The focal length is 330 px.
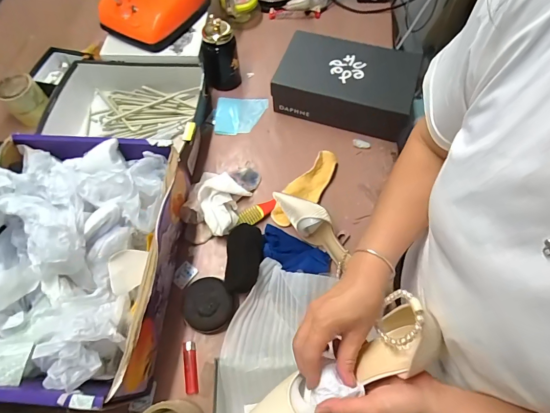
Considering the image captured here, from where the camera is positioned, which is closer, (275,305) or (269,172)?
(275,305)

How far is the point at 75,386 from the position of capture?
0.420m

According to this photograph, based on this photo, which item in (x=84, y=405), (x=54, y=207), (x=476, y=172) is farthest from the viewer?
(x=54, y=207)

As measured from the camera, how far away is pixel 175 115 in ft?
2.498

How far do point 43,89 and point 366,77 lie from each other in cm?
74.7

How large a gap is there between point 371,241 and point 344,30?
78.4cm

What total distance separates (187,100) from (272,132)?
0.227 meters

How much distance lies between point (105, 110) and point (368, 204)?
648 mm

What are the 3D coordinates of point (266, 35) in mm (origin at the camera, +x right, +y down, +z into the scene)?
(-25, -487, 936)

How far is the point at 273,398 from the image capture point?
1.214 ft

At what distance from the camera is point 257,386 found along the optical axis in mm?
513

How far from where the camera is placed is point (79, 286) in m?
0.551

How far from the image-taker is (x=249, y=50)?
89.3 centimetres

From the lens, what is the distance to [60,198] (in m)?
0.514

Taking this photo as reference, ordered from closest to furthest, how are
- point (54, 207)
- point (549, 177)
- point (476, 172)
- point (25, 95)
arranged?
point (549, 177), point (476, 172), point (54, 207), point (25, 95)

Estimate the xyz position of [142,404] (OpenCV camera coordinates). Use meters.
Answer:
(-0.214, 0.318, 0.527)

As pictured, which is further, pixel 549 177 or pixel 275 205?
pixel 275 205

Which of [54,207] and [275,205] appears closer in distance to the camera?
[54,207]

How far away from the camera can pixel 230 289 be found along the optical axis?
57.1 centimetres

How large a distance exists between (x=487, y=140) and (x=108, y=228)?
54.8 centimetres

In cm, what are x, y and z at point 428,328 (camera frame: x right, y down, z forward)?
(14.8, 11.8, 31.7)

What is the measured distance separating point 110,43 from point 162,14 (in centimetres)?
14.0

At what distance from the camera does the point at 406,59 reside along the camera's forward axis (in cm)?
71.2
